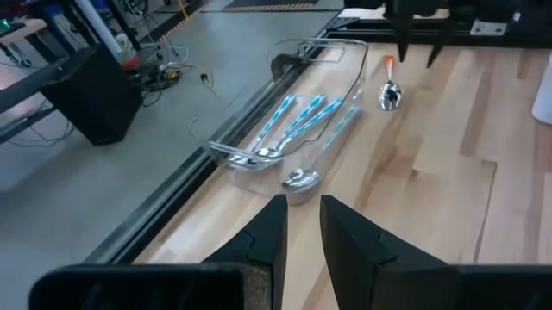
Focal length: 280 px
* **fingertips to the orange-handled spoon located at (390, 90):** 421 mm
